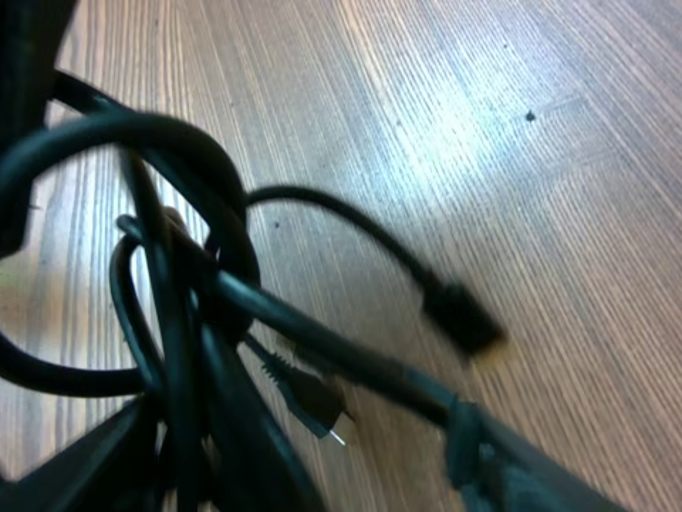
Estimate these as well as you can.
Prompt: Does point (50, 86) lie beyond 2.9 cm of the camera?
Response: yes

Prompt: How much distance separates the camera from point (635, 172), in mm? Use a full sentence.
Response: Point (635, 172) appears at a camera distance of 225 mm.

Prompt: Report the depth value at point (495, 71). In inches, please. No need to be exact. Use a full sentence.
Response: The camera sees point (495, 71) at a depth of 10 in.

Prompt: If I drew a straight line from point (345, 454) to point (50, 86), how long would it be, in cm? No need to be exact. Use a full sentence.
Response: Taking depth into account, point (345, 454) and point (50, 86) are 19 cm apart.

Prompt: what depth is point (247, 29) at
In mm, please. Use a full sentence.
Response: From the viewpoint of this photo, point (247, 29) is 335 mm away.

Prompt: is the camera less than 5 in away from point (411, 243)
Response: no

